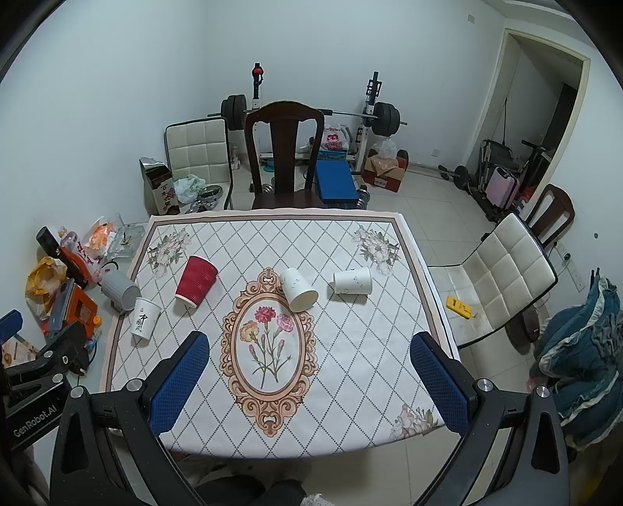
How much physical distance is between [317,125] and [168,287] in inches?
42.43

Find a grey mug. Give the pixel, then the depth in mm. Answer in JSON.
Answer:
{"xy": [121, 290], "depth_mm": 469}

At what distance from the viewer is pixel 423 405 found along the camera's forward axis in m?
0.434

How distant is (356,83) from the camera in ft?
5.742

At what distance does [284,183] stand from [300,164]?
111.6cm

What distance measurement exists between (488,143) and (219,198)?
9.841 feet

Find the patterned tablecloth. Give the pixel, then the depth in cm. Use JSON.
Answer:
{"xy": [351, 370], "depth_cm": 48.7}

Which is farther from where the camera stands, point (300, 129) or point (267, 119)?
point (300, 129)

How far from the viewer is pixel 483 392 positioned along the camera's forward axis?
6.1cm

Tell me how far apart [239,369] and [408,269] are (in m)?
0.535

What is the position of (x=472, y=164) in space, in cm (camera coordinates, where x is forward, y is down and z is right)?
(242.7, -132.0, 215.8)

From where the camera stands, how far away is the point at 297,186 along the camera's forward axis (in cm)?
202.0

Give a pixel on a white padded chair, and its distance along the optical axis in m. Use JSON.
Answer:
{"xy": [502, 280], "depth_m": 0.832}

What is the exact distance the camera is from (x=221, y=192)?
131.8cm

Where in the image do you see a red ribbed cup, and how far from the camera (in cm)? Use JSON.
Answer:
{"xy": [196, 281], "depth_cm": 52.7}

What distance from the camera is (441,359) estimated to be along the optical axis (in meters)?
0.084

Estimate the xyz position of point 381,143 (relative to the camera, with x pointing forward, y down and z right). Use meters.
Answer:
(1.972, -1.123, 0.671)

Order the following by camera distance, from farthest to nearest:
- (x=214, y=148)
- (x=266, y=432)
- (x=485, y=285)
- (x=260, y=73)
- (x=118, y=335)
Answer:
(x=260, y=73)
(x=214, y=148)
(x=485, y=285)
(x=118, y=335)
(x=266, y=432)

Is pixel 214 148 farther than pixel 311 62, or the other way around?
pixel 311 62

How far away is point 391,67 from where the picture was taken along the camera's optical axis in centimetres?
159.8

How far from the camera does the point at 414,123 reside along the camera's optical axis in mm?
2119

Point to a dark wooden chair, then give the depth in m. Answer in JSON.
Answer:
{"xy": [284, 156], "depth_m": 1.228}
